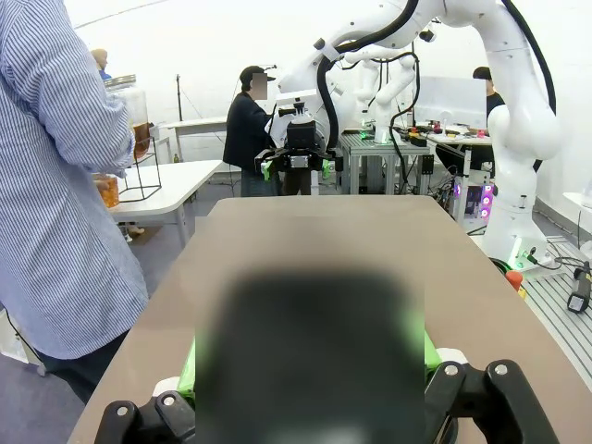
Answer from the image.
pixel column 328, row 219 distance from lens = 74.3 cm.
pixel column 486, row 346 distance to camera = 37.7 cm.
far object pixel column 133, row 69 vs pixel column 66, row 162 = Pixel column 133, row 69.
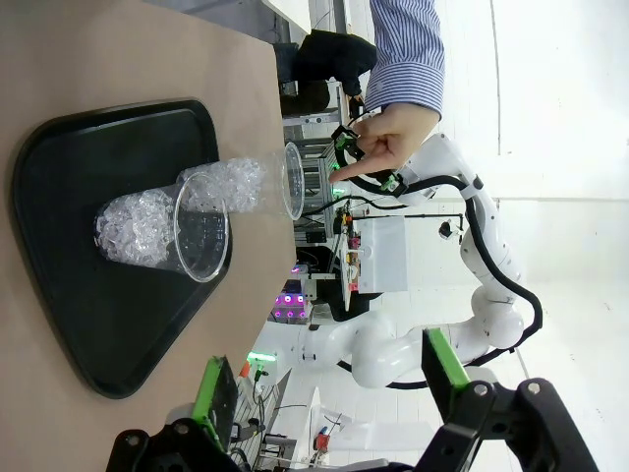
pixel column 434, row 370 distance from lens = 12.0 cm.
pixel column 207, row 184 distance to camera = 29.3 cm.
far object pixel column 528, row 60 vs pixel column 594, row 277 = Pixel column 594, row 277.
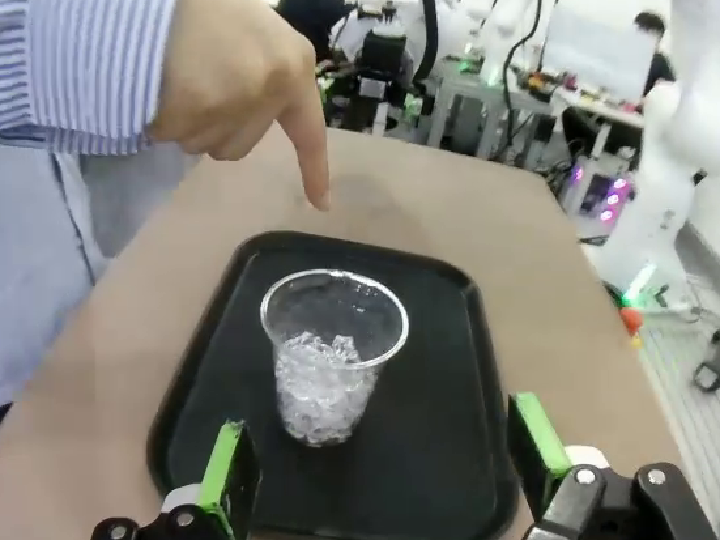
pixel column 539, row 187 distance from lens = 82.4 cm.
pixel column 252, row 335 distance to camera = 41.1 cm.
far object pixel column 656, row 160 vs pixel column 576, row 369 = Pixel column 656, row 160.
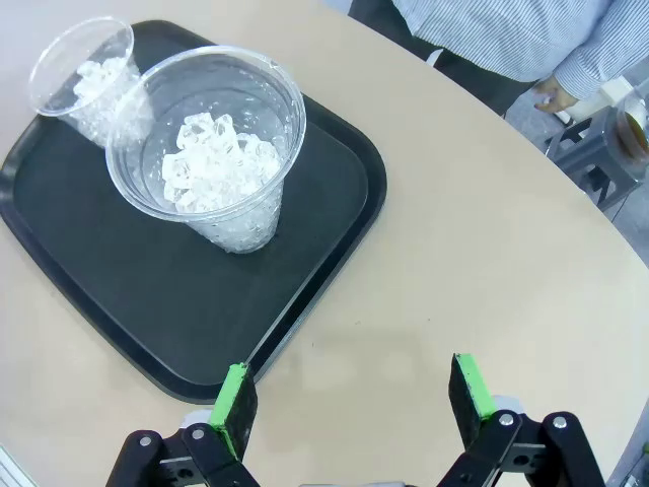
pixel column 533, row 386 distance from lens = 26.3 cm.
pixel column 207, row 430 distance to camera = 8.9 cm.
